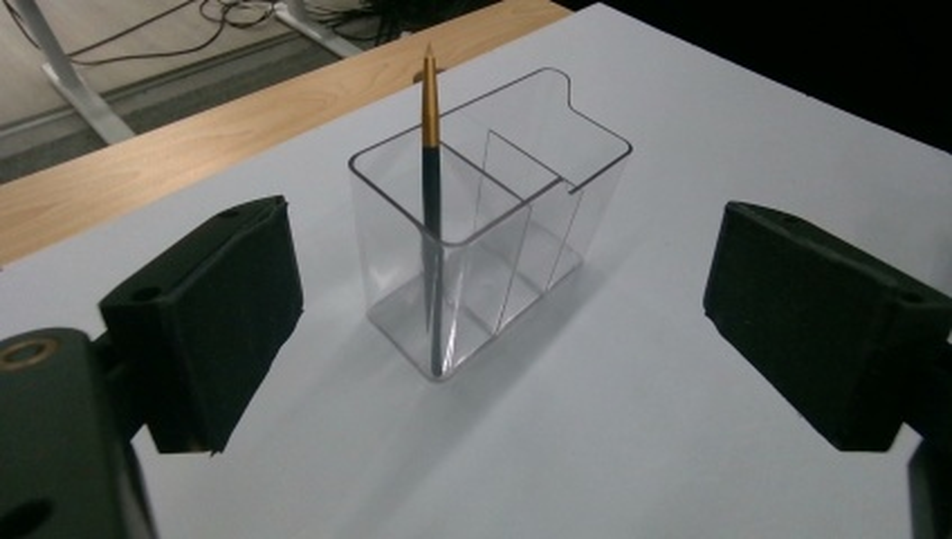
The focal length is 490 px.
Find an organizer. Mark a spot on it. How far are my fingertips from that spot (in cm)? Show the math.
Where the fingertips would meet: pixel (497, 248), depth ≈ 10.8 cm
Organizer: pixel (533, 160), depth ≈ 23.3 cm
Forward = object depth − fingertip depth = 23.3 − 10.8 = 12.5 cm
Right of the fingertips ≈ 2.2 cm
Down from the fingertips ≈ -4.7 cm
Distance = √(forward² + right² + down²) = √(12.5² + 2.2² + (-4.7)²) = 13.5 cm
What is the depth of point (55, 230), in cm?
30.2
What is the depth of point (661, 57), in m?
0.496
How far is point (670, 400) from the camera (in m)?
0.248
